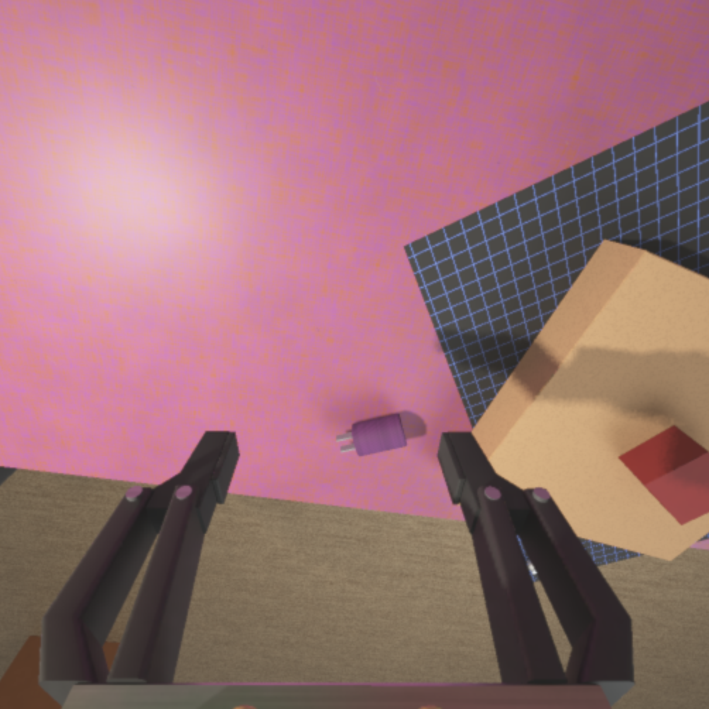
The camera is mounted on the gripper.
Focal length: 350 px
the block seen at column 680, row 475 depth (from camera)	25.7 centimetres
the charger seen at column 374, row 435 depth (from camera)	28.6 centimetres
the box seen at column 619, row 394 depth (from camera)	25.8 centimetres
